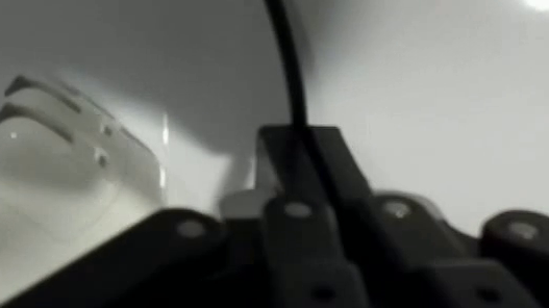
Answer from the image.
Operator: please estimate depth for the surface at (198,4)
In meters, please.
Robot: Looks like 0.175 m.
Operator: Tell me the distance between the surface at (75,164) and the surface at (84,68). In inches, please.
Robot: Looks like 1.2 in.
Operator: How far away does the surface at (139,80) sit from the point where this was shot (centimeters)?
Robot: 18.3 cm.
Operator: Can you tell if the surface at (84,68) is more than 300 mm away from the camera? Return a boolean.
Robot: false
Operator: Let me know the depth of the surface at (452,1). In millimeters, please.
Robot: 183 mm, roughly.
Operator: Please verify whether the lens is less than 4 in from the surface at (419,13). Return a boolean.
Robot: false
